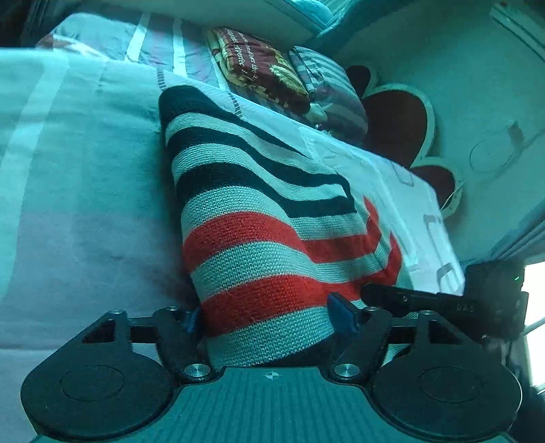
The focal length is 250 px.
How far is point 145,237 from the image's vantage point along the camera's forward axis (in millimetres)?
149

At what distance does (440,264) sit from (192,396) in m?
0.713

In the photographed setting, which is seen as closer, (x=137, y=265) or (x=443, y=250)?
(x=137, y=265)

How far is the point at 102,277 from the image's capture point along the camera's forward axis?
0.120m

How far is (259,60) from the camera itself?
3.331 ft

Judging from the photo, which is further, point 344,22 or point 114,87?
point 344,22

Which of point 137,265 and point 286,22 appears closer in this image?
point 137,265

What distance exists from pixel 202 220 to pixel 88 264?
74 millimetres

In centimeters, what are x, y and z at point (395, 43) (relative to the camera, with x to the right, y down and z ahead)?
(99.2, -155.1, 144.3)

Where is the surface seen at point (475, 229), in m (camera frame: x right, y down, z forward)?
(1.273, -0.039, 1.229)

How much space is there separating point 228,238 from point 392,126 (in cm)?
182.0

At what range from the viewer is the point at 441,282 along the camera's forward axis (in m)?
0.531

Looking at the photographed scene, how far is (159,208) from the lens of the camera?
0.538 feet

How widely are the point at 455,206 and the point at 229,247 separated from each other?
1681 mm

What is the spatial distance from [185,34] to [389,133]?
145.1cm

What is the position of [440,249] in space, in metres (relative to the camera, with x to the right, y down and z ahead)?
(0.496, 0.041, 0.634)

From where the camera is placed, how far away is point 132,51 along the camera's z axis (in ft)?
2.165

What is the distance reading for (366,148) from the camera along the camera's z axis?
1672mm

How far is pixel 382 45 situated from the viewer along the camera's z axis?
4.989 ft

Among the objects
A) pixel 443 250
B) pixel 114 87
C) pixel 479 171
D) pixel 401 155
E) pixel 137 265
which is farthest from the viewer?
pixel 401 155

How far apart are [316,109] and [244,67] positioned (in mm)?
494

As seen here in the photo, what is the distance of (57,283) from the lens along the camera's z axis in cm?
10.0

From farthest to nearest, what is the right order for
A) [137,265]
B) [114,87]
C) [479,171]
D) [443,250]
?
[479,171] > [443,250] > [114,87] > [137,265]
